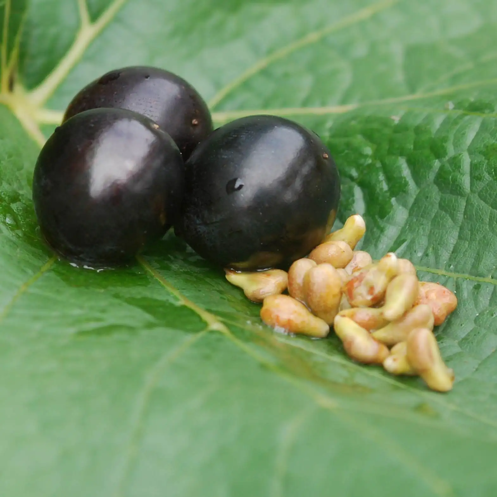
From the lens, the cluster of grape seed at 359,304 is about 92 millimeters away.
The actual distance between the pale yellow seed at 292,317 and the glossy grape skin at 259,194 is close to 13 millimeters.
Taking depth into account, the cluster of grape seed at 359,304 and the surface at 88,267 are 27 millimeters apart.
